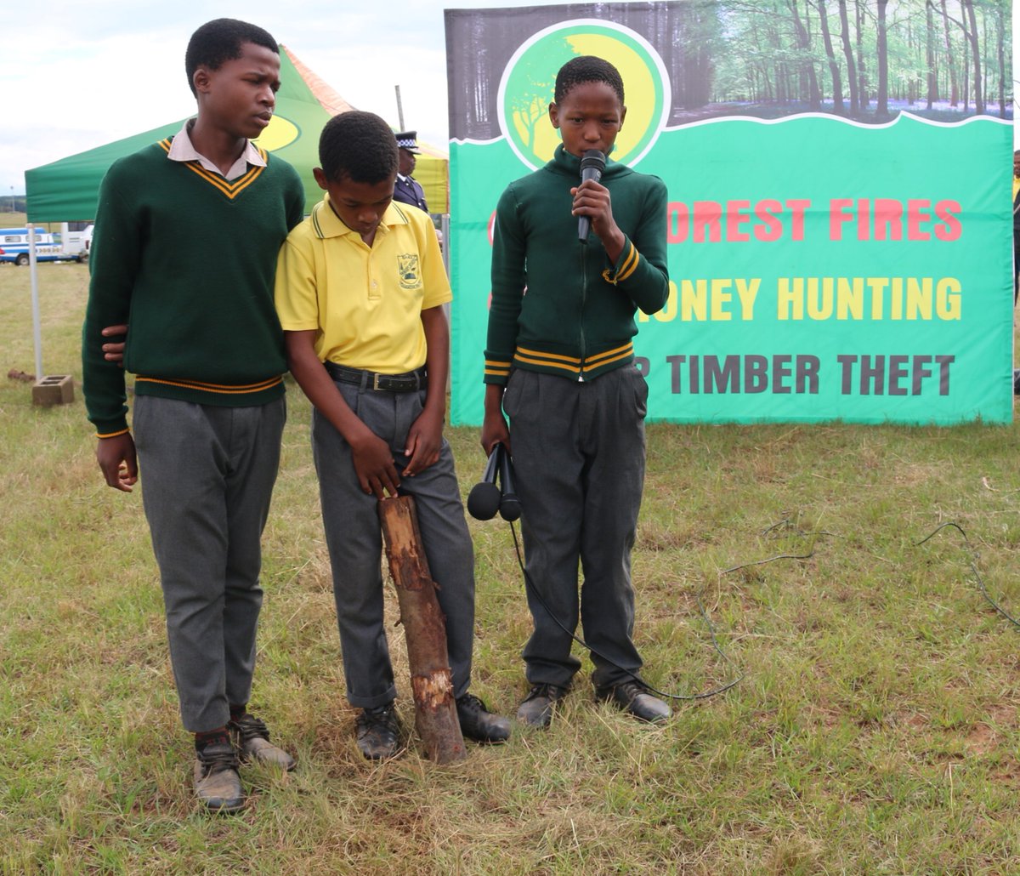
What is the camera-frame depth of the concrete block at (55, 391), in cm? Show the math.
Edges: (31, 391), (74, 391)
Real size across the line of sight ≈ 36.8 cm
Apparent size = 74 - 31 = 43 px
Focal length ≈ 1040 px
Depth = focal length · real size / apparent size = 1040 · 36.8 / 43 = 890.0 cm
